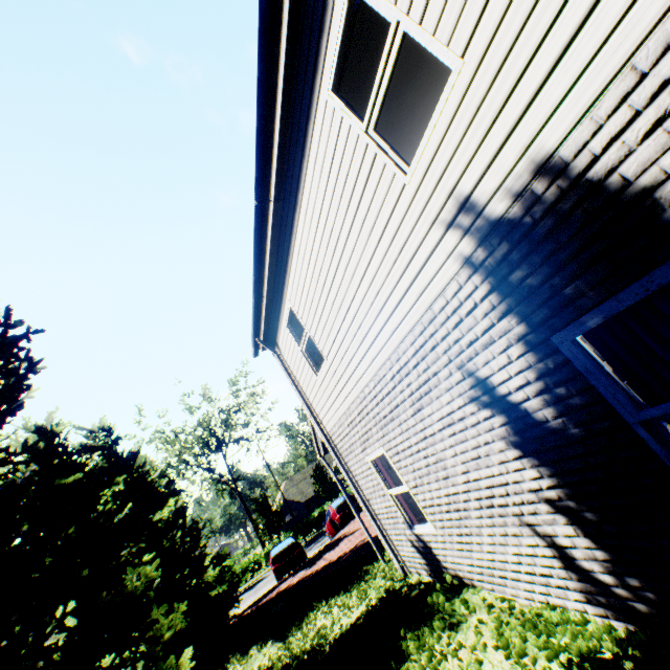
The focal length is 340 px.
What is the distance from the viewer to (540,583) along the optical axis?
12.8 ft

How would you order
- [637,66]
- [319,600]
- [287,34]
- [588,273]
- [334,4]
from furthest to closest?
[319,600], [287,34], [334,4], [588,273], [637,66]

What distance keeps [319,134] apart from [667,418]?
435cm

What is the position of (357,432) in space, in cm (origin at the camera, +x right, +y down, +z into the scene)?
(45, 198, 677)

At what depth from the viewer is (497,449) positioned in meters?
3.65

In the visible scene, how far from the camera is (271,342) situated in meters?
9.55

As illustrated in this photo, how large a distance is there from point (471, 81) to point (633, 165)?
127 centimetres

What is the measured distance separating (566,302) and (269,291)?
6248mm

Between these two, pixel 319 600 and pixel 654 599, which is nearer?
pixel 654 599

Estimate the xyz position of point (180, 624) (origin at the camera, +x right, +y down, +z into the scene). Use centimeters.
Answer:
(-431, 807, 934)

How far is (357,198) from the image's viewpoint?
159 inches

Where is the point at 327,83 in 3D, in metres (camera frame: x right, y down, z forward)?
(-0.09, -2.78, 3.71)

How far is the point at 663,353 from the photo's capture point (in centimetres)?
238

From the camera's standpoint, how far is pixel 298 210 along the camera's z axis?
535cm

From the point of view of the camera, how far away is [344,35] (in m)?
3.31

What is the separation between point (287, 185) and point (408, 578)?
8086 mm

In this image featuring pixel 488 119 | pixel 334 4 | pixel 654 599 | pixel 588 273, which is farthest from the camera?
pixel 334 4

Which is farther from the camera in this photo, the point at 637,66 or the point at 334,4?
the point at 334,4

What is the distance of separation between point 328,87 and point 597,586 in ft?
19.1

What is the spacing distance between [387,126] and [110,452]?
15.8m

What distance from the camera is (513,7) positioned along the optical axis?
2.09 metres

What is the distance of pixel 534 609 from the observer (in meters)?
3.93

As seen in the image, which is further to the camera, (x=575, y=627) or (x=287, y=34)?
(x=287, y=34)
